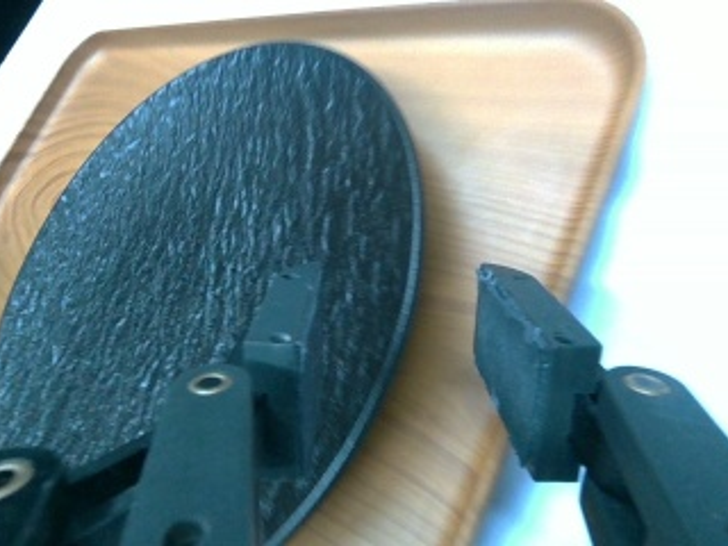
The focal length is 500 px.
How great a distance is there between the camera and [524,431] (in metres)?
0.076

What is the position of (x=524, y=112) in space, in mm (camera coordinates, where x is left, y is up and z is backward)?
(-51, 51, -156)

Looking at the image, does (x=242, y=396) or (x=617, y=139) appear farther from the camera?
(x=617, y=139)

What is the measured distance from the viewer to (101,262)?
21.8 cm

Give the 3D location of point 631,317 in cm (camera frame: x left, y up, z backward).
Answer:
(-6.6, -1.1, -12.2)

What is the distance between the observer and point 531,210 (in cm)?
14.2

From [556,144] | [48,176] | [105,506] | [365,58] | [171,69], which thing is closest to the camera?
[105,506]

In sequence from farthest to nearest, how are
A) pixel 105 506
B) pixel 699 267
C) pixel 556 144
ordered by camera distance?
1. pixel 556 144
2. pixel 699 267
3. pixel 105 506

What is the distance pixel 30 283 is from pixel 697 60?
27.2 cm

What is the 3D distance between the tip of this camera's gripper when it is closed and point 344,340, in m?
0.024

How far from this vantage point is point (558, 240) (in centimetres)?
13.4

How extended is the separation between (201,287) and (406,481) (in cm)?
10.4

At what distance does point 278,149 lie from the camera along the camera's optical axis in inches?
7.22

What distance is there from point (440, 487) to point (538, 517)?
0.024 m

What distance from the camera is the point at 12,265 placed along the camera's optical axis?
0.299m

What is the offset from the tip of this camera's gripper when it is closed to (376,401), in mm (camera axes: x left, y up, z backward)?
(5, -24, -3)

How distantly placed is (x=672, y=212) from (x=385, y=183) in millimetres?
74

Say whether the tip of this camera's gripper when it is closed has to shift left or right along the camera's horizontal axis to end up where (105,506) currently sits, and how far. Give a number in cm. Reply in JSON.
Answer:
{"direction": "left", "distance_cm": 4.0}

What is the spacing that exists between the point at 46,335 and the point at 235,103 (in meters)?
0.130

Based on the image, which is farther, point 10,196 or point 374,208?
point 10,196

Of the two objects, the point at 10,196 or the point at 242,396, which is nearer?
the point at 242,396

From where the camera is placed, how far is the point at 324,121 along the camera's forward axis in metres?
0.171

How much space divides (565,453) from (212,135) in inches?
7.15

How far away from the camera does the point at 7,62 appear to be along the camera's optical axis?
466 millimetres

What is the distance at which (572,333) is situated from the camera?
0.074 m

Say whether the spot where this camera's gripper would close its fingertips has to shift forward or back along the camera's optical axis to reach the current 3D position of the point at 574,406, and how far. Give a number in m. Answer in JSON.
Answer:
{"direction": "back", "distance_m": 0.041}

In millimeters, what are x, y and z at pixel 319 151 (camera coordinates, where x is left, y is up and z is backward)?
(15, 42, -170)
